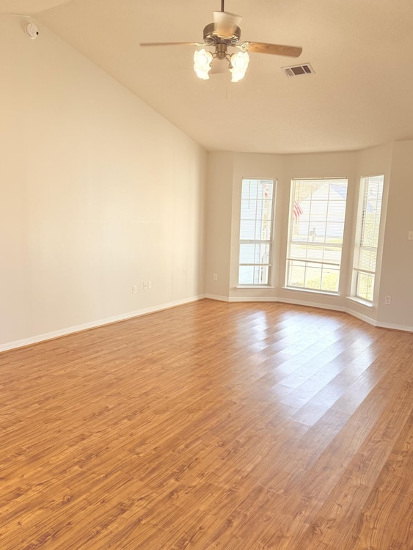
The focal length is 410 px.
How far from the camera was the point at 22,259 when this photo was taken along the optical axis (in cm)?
441

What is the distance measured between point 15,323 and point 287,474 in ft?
10.8

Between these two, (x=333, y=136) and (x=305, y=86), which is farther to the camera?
(x=333, y=136)

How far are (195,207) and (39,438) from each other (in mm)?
4884

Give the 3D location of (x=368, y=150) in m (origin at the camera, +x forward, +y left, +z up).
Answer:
(6.06, -2.38, 1.82)

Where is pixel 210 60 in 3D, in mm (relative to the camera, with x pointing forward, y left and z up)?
(2738, -29, 1417)

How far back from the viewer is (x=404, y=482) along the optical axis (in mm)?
2360

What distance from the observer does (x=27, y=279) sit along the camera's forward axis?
4.48m

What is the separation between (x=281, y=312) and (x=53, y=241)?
142 inches

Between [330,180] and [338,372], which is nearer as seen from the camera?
[338,372]

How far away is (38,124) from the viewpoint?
445 cm

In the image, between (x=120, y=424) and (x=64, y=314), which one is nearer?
(x=120, y=424)

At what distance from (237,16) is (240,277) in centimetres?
503

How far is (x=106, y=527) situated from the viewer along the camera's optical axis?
6.36ft

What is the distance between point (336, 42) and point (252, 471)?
12.0ft

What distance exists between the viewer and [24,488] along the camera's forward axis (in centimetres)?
222

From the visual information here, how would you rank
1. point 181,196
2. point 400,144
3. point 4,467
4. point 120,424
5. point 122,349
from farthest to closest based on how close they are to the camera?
point 181,196
point 400,144
point 122,349
point 120,424
point 4,467

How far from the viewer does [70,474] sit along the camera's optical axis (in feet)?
7.70

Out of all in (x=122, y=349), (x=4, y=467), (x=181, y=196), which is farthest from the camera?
(x=181, y=196)

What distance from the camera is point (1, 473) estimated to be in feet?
7.67

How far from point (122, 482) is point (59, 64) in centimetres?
435

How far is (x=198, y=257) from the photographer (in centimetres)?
719

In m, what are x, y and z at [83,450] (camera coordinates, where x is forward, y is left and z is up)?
(2.58, 0.78, -1.11)
